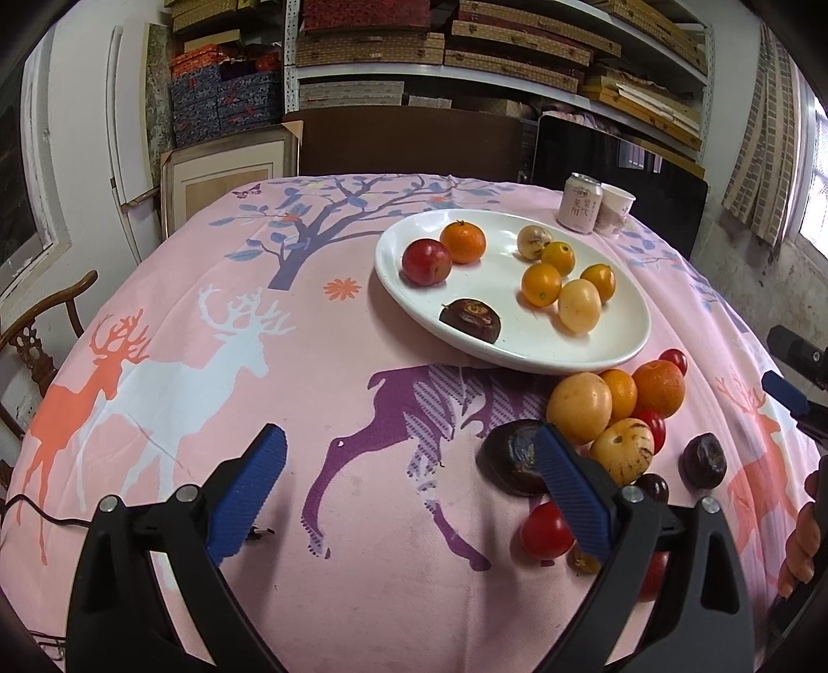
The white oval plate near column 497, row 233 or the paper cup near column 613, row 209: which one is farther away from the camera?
paper cup
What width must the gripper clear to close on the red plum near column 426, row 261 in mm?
43
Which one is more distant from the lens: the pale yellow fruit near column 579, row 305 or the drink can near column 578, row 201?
drink can
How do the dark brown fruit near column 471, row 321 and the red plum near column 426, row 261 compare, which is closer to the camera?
dark brown fruit
